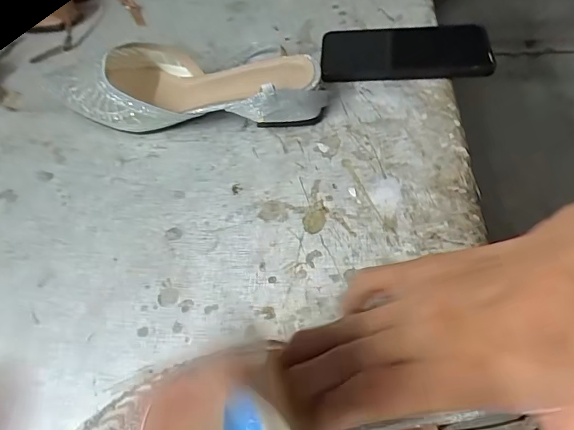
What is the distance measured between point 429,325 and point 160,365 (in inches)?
6.34

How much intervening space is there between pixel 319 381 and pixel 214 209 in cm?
16.7

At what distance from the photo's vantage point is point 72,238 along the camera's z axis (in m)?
0.330

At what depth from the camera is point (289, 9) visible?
1.638 ft

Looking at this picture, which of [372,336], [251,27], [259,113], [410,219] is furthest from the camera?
[251,27]

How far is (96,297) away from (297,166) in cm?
17.6

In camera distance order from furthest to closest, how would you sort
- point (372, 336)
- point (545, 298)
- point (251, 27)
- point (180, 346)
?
point (251, 27) > point (180, 346) > point (372, 336) > point (545, 298)

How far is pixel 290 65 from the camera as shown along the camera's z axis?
1.229ft

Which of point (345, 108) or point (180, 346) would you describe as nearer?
point (180, 346)

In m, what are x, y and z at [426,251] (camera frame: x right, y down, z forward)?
(0.095, 0.025, 0.298)

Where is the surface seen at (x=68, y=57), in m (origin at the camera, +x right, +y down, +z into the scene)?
(-0.235, -0.170, 0.472)

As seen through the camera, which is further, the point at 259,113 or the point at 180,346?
the point at 259,113

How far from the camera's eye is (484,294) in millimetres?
199

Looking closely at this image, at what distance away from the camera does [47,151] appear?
0.389 m

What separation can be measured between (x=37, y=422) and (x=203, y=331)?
0.105 metres

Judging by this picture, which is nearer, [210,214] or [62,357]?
[62,357]

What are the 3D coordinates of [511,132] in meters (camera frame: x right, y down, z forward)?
(0.806, -0.296, 1.574)

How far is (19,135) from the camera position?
408mm

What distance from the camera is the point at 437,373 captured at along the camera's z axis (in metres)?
0.188

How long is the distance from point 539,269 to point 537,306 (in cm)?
1.9

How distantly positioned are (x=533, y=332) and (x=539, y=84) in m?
1.590

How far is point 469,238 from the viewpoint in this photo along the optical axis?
0.300 m

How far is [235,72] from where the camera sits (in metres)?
0.389
